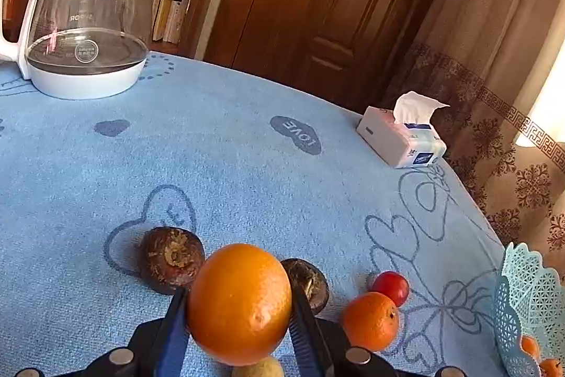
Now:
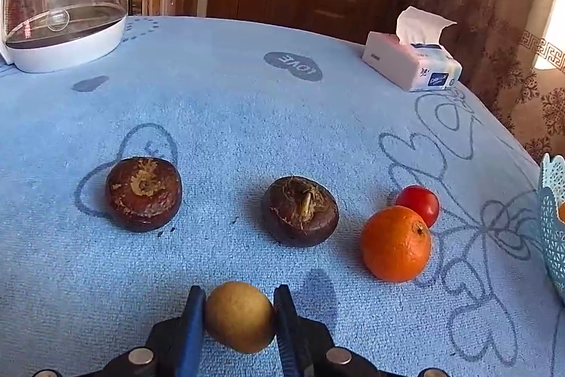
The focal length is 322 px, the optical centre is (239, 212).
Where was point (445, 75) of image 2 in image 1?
[430, 154]
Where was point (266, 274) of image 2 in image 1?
hidden
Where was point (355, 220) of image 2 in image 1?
[339, 297]
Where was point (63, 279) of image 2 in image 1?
[98, 330]
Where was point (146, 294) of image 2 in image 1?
hidden
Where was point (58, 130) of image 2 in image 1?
[83, 175]
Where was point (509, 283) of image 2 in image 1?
[459, 354]
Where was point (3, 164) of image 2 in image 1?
[28, 201]
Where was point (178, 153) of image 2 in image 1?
[196, 220]
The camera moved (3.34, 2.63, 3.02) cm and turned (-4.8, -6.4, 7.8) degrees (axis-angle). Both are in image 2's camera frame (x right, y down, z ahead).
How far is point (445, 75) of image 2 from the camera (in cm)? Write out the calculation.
Same point in image 1: (430, 154)
Lens distortion: too large to triangulate
Depth ~ 34.6 cm
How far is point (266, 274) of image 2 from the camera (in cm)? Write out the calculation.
Same point in image 1: hidden, so can't triangulate
Depth ~ 15.1 cm
